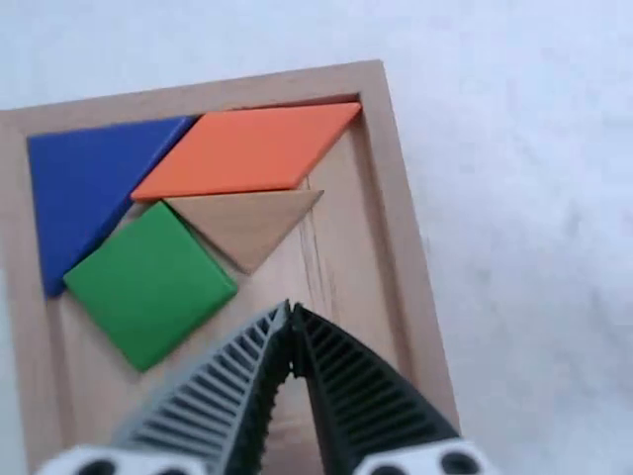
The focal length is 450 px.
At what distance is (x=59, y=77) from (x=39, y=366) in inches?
3.19

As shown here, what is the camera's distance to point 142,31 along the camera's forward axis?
0.427ft

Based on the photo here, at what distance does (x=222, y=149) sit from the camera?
12.8 centimetres

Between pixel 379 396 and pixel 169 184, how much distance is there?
7.8 cm

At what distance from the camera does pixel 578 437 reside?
13.2 cm

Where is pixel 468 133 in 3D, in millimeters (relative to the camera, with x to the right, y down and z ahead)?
(47, -28, 130)

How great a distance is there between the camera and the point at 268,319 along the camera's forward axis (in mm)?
116

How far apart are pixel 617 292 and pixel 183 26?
14.8 centimetres

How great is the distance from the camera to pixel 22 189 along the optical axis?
0.408 feet

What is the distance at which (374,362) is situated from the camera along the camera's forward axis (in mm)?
102

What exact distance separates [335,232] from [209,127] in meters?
0.05

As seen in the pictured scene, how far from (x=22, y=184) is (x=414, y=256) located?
4.36 inches

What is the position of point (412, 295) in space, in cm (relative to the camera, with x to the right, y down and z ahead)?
(3.0, 1.8, 12.6)

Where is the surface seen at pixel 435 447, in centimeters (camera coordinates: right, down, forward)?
(2.2, 3.7, 7.8)

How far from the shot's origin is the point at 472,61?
13.0 cm

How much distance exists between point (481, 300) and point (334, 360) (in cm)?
5.1

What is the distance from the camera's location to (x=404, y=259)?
12.6cm

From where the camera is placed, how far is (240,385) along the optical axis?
0.10m
